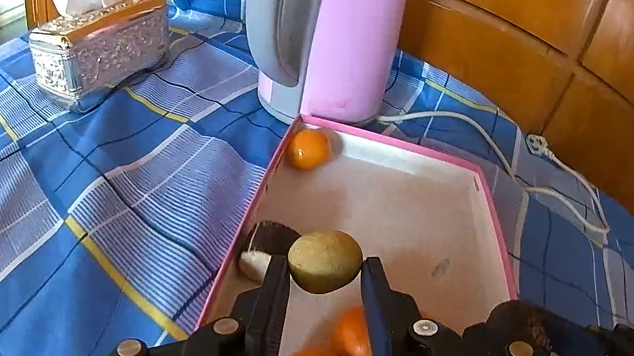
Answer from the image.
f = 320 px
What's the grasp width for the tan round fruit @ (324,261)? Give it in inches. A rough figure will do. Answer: I'd estimate 1 inch.
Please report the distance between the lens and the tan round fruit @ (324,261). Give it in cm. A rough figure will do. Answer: 11 centimeters from the camera.
